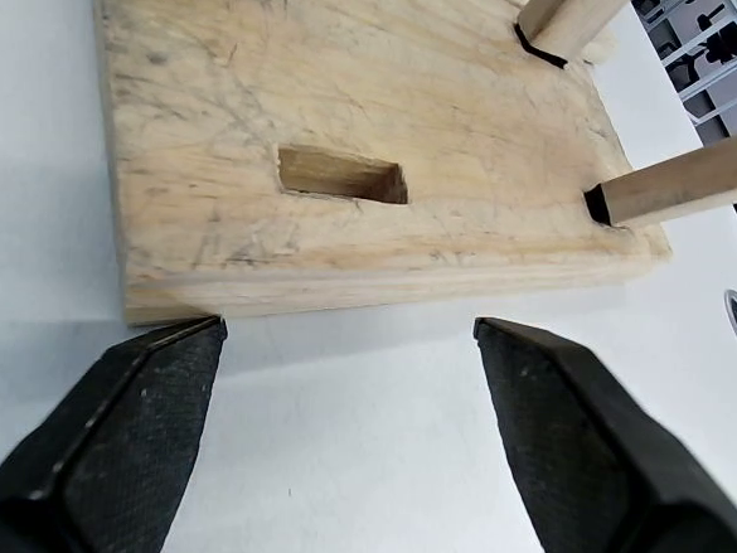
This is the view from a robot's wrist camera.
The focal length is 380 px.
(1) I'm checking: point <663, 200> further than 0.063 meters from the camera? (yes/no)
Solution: Yes
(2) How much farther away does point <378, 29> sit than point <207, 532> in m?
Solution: 0.047 meters
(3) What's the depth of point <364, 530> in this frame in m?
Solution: 0.098 meters
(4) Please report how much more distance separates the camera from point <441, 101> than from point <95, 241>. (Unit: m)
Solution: 0.040 meters
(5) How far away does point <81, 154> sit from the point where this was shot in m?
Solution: 0.098 meters
